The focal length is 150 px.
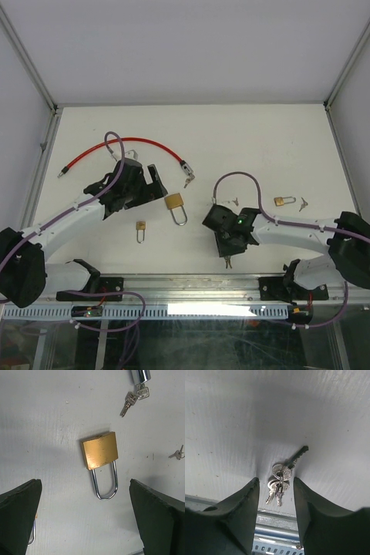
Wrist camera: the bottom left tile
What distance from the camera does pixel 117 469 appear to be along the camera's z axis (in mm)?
272

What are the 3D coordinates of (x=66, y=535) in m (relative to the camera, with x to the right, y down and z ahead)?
(-0.045, 0.125, 0.254)

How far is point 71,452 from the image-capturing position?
22.2cm

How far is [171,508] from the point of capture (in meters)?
0.08

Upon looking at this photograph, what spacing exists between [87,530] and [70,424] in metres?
0.19

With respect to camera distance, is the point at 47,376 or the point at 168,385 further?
the point at 168,385

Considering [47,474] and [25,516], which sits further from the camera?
[47,474]

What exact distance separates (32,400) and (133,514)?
0.28 meters

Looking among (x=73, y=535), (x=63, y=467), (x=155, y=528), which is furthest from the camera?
(x=73, y=535)

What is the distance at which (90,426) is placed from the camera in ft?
0.74

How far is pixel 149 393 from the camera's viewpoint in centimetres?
26.3

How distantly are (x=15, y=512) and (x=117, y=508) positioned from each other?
0.762 ft

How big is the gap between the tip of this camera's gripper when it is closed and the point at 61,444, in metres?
0.09

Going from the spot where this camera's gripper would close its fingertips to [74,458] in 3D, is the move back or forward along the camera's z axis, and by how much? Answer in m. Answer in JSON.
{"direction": "forward", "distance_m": 0.078}

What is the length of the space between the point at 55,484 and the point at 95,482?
66mm

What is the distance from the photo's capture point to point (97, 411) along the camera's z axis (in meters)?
0.23

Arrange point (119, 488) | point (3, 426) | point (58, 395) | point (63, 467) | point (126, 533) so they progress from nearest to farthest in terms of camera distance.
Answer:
point (3, 426)
point (58, 395)
point (63, 467)
point (119, 488)
point (126, 533)

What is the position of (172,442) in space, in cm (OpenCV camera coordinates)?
(16.7, -4.2, 32.5)

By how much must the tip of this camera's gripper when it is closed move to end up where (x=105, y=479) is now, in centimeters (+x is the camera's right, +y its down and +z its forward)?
(3.1, 1.0, 11.6)

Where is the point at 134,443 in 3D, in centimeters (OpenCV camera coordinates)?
(7.5, -3.5, 27.5)

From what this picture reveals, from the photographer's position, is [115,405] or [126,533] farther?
[126,533]

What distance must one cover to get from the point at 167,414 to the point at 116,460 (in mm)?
141

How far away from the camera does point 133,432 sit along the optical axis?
0.27 meters

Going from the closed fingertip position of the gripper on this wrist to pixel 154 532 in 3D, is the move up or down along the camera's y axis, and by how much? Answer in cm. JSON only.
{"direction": "down", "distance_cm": 2.4}

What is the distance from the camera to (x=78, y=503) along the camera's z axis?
0.25 meters

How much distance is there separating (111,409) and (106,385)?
3.4 cm

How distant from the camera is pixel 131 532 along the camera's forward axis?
336 mm
